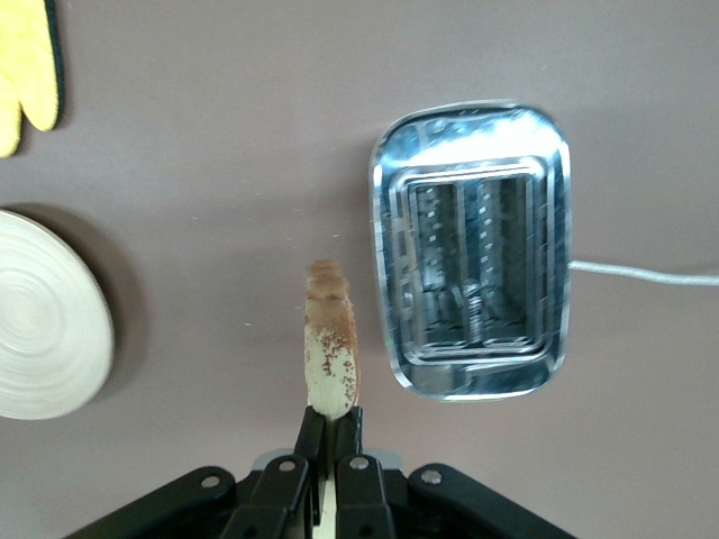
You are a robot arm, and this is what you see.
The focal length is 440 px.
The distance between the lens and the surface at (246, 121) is fifty-one centimetres.
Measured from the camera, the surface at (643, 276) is fifty-two centimetres away.
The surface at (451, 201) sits thirty-seven centimetres from the camera.
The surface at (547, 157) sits thirty-two centimetres from the camera.
